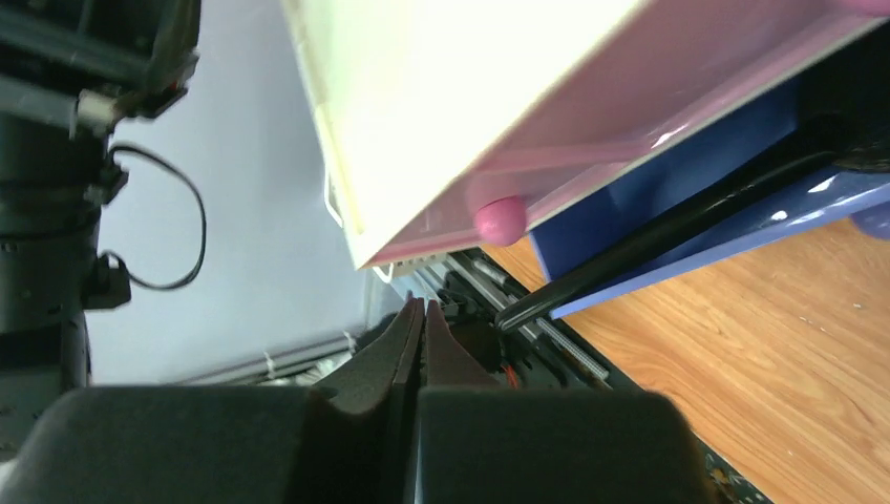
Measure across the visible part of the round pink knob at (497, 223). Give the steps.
Actual size ≈ 1.8 cm
Edge pixels: (478, 231), (526, 214)
Size in the image = √((526 − 478)² + (231 − 214)²) = 51 px
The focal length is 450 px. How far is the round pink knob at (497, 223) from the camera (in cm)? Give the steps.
Distance from the camera = focal length × actual size ÷ size in the image = 450 × 1.8 ÷ 51 = 15.9 cm
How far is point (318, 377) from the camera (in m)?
0.78
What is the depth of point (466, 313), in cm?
51.2
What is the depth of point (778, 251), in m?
0.26
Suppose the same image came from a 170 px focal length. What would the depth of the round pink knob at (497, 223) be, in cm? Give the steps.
Distance from the camera = focal length × actual size ÷ size in the image = 170 × 1.8 ÷ 51 = 6.0 cm
